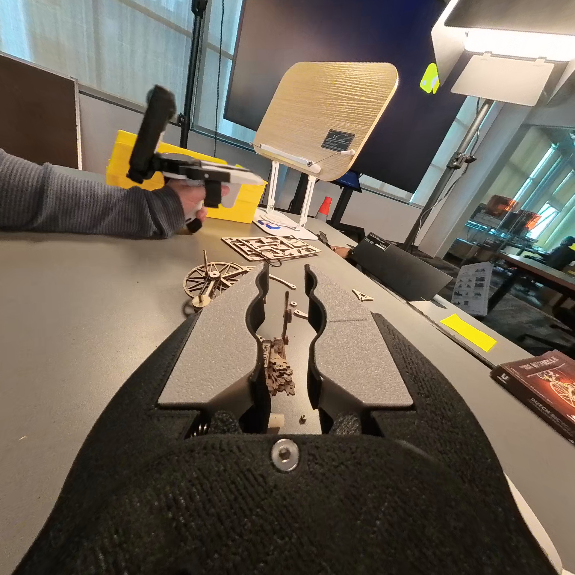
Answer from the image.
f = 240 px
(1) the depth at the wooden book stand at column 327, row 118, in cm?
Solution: 53.4 centimeters
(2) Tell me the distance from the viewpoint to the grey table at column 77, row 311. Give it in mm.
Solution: 209 millimeters
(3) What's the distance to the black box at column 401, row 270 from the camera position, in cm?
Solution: 58.1 centimeters
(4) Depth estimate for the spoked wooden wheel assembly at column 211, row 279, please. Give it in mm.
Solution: 254 millimeters
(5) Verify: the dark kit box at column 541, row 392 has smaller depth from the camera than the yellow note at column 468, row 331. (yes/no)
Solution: yes
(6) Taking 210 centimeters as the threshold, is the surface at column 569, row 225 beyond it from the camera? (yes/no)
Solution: yes
